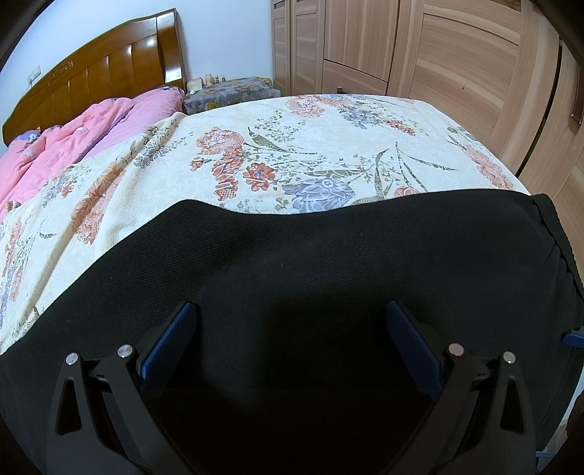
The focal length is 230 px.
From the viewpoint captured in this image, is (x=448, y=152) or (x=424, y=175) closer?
(x=424, y=175)

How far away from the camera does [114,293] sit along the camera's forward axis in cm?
9.2

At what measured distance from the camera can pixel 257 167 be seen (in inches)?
8.14

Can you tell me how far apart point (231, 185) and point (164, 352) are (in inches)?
6.01

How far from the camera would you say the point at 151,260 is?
0.345 feet

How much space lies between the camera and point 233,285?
108 millimetres

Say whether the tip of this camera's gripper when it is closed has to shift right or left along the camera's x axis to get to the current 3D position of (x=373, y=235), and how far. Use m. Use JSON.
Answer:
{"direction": "right", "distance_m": 0.045}

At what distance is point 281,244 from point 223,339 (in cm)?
5.7

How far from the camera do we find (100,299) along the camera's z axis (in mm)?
89

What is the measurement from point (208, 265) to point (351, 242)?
0.07 meters

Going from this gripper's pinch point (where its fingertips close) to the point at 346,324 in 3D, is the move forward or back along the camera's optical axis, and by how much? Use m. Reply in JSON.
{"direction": "back", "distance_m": 0.031}

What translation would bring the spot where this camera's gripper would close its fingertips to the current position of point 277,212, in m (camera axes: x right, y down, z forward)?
(-0.011, -0.057, 0.043)

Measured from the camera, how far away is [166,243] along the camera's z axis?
0.11 meters

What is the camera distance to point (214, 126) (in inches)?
10.32

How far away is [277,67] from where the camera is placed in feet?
3.89

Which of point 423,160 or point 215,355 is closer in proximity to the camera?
point 215,355

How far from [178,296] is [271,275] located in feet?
0.16

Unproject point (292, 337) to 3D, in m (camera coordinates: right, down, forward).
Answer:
(0.000, 0.043, 0.096)

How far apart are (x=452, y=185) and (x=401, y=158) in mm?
68

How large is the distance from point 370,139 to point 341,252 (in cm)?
19.8

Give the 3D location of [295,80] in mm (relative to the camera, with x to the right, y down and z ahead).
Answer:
(23, -884, 1019)

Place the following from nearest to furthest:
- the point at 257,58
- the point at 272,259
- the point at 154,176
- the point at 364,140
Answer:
the point at 272,259 → the point at 154,176 → the point at 364,140 → the point at 257,58

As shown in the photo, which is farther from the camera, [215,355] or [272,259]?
[272,259]

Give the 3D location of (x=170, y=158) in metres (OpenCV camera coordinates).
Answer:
(-0.138, -0.095, 0.220)

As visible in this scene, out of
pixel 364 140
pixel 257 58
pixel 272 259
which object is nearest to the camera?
pixel 272 259

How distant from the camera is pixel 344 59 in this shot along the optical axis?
23.31 inches

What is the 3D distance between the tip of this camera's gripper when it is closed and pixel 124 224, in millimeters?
157
